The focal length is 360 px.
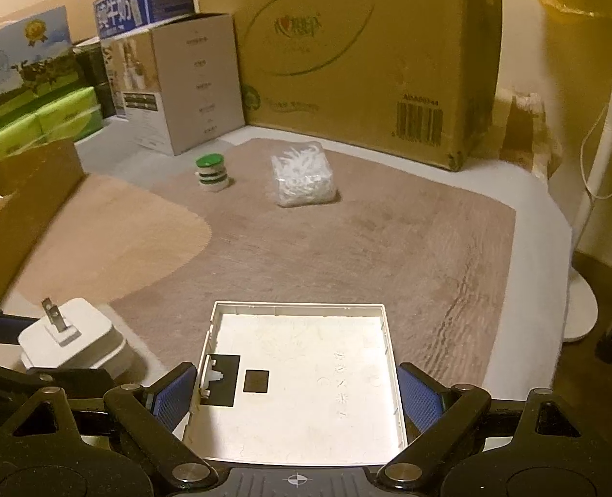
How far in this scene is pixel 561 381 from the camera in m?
0.651

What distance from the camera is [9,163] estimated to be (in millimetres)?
403

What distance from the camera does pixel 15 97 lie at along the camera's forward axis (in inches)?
18.95

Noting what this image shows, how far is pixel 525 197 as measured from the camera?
341mm

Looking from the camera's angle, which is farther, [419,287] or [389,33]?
[389,33]

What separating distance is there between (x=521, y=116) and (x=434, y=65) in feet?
1.157

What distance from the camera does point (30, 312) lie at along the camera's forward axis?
240mm

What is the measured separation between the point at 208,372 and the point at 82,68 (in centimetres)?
77.4

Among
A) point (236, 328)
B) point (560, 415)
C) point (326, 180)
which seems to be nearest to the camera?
point (560, 415)

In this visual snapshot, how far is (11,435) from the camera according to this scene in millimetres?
50

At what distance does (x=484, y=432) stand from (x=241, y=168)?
1.236 ft

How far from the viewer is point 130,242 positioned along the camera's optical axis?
30.6cm

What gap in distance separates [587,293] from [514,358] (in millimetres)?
891

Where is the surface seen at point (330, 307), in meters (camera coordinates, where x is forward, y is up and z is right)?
(0.163, -0.027, 0.011)

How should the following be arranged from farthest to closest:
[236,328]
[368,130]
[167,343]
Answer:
[368,130] → [167,343] → [236,328]

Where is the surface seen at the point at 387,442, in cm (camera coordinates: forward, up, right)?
(11.6, -7.0, 3.0)

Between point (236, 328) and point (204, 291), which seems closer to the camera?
point (236, 328)

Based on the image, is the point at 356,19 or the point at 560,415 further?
the point at 356,19

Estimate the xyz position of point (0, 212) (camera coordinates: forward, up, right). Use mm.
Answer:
(260, 44, -296)

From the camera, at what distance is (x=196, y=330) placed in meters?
0.227

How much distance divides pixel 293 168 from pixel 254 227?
0.248 ft

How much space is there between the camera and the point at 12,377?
0.108 meters
